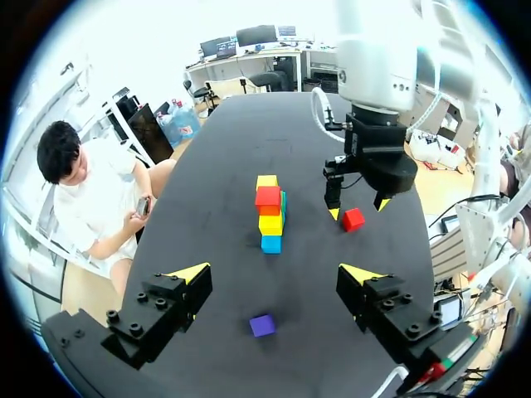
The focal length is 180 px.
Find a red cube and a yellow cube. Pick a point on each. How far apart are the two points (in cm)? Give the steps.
Red cube: at (268, 202), depth ~ 22.2 cm
Yellow cube: at (270, 224), depth ~ 23.7 cm
Offset across the image ~ 2.9 cm
Depth offset = 23.7 - 22.2 = 1.5 cm
Total distance = sqrt(offset across the image**2 + depth offset**2) = sqrt(2.9**2 + 1.5**2) = 3.3 cm
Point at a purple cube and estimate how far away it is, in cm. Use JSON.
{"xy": [262, 325], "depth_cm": 21.2}
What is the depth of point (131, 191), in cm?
75.1
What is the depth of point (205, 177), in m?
0.42
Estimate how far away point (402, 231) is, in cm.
28.9
